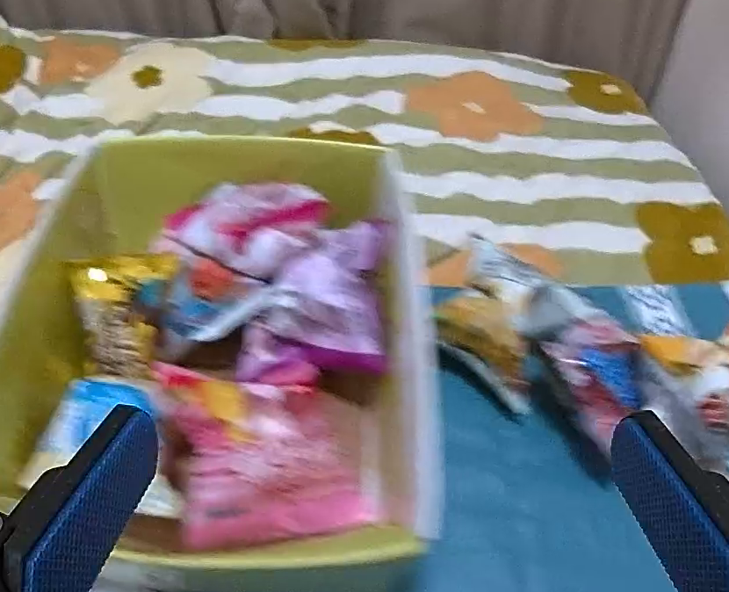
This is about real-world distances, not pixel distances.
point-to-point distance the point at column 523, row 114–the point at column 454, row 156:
26 cm
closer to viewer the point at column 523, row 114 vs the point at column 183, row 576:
the point at column 183, row 576
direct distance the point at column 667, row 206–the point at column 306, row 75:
82 cm
